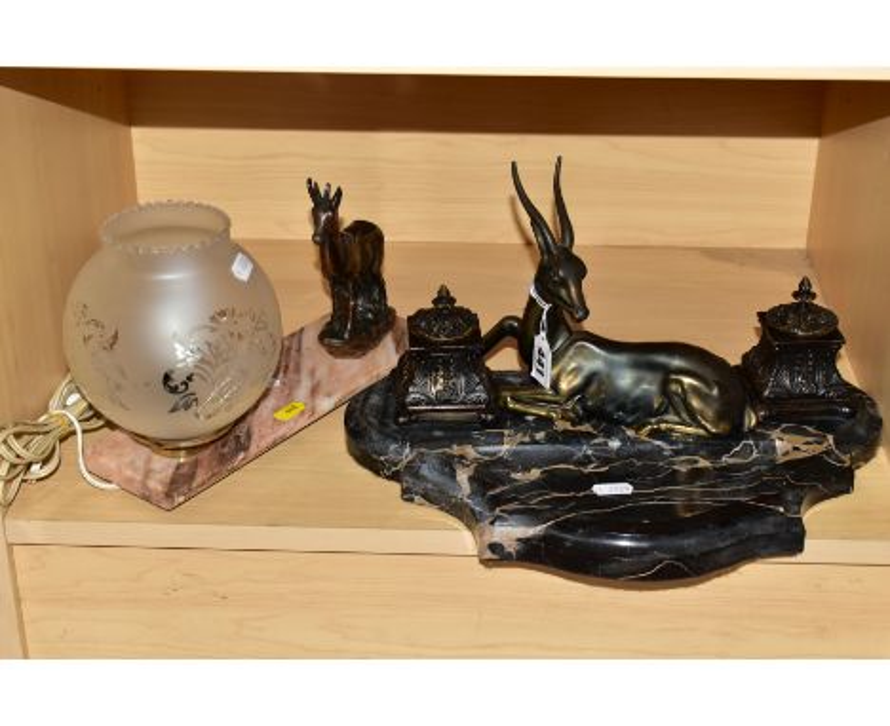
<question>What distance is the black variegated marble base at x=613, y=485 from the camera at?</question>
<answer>1.52 m</answer>
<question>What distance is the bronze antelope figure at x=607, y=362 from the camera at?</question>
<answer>1.55 m</answer>
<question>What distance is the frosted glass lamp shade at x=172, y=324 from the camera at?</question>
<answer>1.48 m</answer>
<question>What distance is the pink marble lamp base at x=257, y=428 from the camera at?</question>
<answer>1.59 m</answer>
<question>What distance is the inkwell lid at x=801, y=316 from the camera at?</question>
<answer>1.58 m</answer>
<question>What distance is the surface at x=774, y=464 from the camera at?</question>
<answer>1.55 m</answer>
